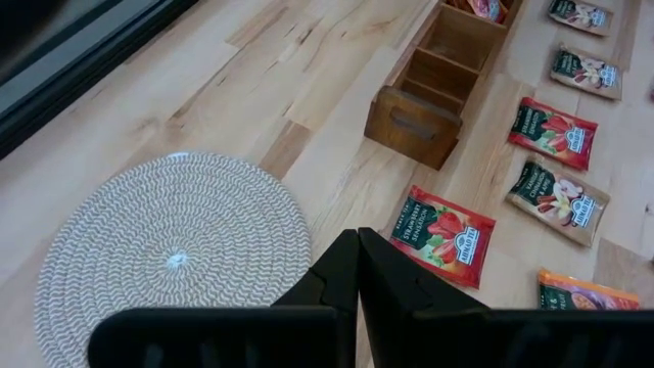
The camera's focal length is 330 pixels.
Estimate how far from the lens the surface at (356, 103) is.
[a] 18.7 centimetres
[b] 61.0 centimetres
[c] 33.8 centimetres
c
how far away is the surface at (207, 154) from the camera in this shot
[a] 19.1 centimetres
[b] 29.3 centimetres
b
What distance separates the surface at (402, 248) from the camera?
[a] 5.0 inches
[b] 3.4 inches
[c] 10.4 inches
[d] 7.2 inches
c
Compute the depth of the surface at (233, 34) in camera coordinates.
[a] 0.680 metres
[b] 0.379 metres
b
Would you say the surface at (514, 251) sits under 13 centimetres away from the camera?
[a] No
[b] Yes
a
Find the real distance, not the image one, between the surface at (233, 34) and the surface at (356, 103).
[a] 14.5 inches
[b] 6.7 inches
b
